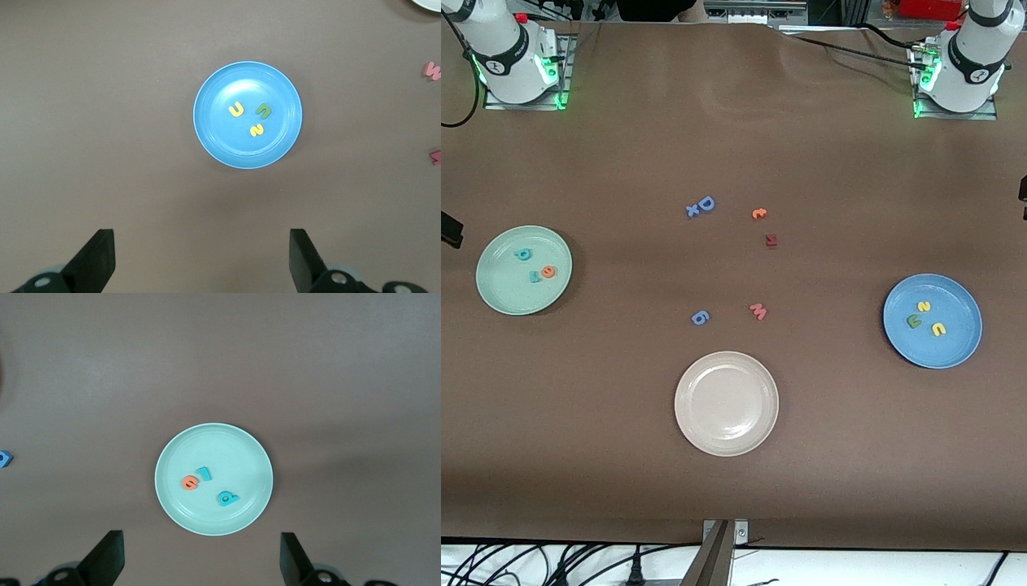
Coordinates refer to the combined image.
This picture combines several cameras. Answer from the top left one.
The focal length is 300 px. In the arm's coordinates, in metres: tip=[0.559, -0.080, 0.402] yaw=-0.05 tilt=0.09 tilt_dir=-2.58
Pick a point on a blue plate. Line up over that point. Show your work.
Blue plate: at (213, 129)
Spot straight below the gripper: (232, 126)
Gap right in the image ≈ -0.036 m
Gap up in the image ≈ -0.004 m
Image right, in the arm's axes = (cos(yaw), sin(yaw)) = (cos(-0.05), sin(-0.05)) = (0.999, -0.050)
Image up, in the arm's axes = (-sin(yaw), cos(yaw)) = (0.050, 0.999)
Move = gap right * image right + gap up * image up = -0.036 * (0.999, -0.050) + (-0.004) * (0.050, 0.999) = (-0.036, -0.002) m
Target = tip + move = (0.559, -0.080) + (-0.036, -0.002) = (0.523, -0.082) m
Distance to move = sqrt((-0.036)^2 + (-0.002)^2) = 0.036 m
Lined up before the move (within 0.02 m)? 0.036 >= 0.02, so no
